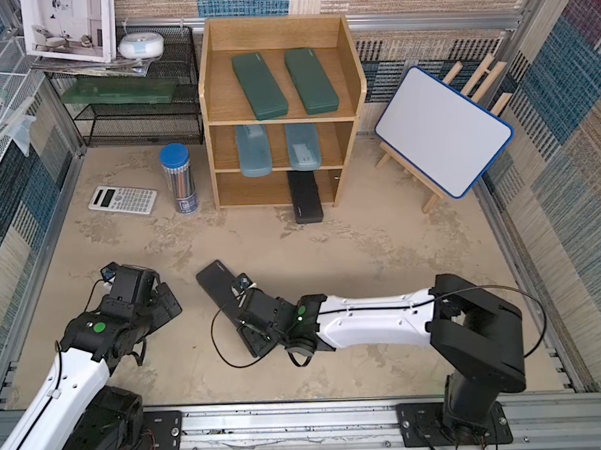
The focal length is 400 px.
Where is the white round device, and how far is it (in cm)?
(135, 45), 88.8 cm
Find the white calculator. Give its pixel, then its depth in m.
(103, 198), 1.084 m
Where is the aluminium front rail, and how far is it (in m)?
(351, 444), 0.742 m
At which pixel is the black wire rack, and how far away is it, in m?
(121, 124), 1.211 m
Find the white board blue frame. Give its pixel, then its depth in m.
(461, 140), 0.892 m
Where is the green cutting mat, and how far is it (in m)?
(92, 90), 1.002 m
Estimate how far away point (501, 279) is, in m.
0.948
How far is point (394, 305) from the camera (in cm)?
52.8
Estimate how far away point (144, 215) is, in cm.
106.0
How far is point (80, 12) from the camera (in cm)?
81.6
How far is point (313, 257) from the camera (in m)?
0.992
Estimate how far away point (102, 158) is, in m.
1.211
